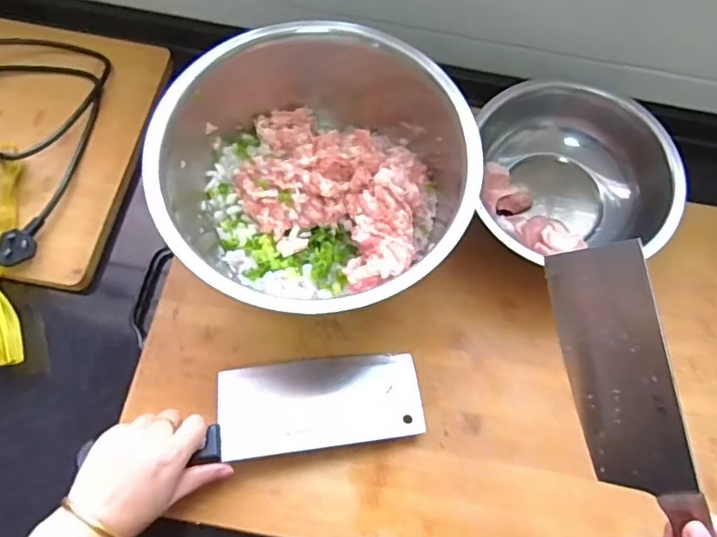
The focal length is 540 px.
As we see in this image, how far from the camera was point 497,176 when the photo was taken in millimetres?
544

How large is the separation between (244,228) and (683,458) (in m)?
0.399

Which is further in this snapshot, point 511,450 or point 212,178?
point 212,178

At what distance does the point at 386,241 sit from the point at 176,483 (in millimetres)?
261

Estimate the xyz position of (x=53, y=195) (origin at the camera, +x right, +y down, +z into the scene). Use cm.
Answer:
(-30.7, -7.3, 56.2)

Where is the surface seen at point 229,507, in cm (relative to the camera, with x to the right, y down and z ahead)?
(-10.8, 20.2, 46.0)

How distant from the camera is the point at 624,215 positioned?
0.520 meters

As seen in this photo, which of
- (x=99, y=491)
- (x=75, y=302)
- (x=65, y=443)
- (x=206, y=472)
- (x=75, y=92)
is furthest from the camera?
(x=75, y=92)

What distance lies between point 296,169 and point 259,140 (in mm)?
72

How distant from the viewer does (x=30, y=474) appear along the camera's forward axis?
1.625 feet

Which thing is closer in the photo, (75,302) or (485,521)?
(485,521)

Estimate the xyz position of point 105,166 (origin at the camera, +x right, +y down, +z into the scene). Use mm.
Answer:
(-258, -105, 569)

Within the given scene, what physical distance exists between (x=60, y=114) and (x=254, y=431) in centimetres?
40.8

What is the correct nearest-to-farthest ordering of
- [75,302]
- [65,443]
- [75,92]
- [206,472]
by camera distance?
[206,472], [65,443], [75,302], [75,92]

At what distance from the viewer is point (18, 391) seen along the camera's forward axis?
52.5 centimetres

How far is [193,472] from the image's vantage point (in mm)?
433

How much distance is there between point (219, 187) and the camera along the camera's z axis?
0.530 metres

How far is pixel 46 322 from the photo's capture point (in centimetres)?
56.2

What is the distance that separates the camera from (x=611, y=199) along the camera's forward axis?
531mm

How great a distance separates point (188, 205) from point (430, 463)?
1.031 feet

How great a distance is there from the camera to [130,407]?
1.621 ft

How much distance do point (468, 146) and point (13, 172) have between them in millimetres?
451

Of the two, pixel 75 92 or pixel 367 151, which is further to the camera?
pixel 75 92
